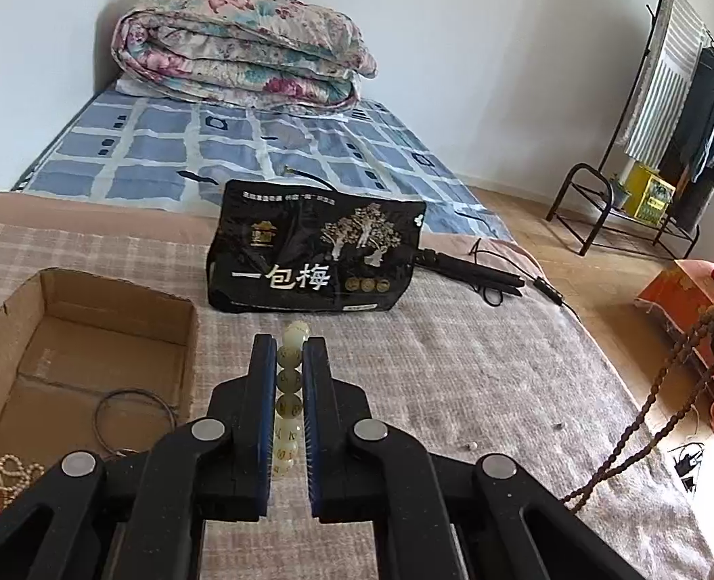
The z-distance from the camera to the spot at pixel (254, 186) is 0.38 m.
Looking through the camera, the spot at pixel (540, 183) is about 2.20 m away.
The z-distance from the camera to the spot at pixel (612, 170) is 1.96 m.
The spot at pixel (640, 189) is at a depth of 1.88 m.
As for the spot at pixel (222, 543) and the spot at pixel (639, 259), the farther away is the spot at pixel (639, 259).
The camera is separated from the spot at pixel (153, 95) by 0.92 m.
